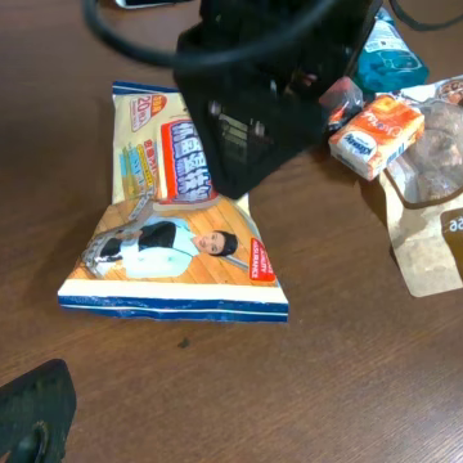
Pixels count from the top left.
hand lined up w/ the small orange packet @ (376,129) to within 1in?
No
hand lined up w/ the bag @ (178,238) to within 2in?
No
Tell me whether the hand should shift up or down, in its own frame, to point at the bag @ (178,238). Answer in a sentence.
For pointing at the bag @ (178,238), the required vertical shift in the tool frame is down.
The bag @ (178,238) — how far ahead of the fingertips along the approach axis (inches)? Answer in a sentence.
For the fingertips to be even with the bag @ (178,238), the arm must advance 6.5in.
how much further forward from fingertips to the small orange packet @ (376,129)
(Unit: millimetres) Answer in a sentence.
The axial distance from the jaws to the small orange packet @ (376,129) is 309mm.
